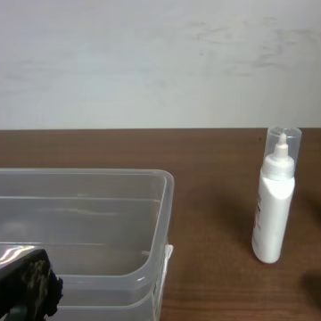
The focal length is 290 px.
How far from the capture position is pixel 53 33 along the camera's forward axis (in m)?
0.57

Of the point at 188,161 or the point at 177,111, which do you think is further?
the point at 177,111

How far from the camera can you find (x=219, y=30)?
0.52 meters

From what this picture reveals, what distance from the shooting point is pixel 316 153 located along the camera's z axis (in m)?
0.49

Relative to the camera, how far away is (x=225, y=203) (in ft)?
1.28

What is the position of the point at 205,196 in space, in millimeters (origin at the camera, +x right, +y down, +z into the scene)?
(65, 52, 410)

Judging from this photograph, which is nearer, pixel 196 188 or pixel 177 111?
pixel 196 188

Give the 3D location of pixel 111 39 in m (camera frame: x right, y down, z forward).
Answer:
(-0.093, -0.230, 0.560)

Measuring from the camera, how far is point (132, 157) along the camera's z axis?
531 mm

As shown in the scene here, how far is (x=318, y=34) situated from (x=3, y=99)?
653 millimetres

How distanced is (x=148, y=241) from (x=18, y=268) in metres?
0.25

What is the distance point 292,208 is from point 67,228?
282 mm

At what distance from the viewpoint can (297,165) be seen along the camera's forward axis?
18.22 inches

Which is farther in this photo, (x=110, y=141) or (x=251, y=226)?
(x=110, y=141)

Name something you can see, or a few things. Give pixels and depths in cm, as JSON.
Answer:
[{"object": "white spray bottle", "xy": [276, 200], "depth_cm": 25.1}]

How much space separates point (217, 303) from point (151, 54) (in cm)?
45.5

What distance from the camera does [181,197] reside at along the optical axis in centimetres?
41.2

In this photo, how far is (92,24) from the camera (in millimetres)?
552
